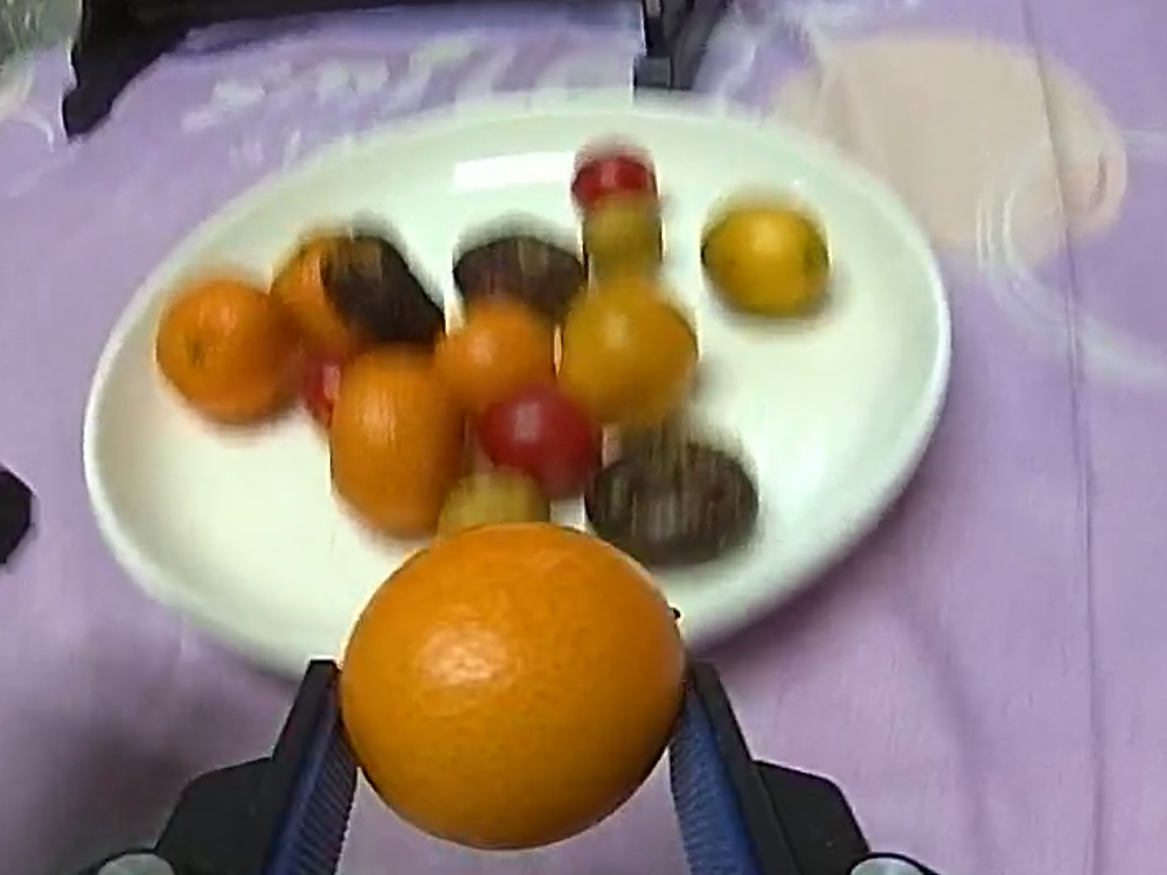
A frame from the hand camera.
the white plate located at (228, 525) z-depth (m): 0.285
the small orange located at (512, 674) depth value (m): 0.103
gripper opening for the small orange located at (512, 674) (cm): 3.6
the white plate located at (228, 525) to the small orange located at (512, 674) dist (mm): 200
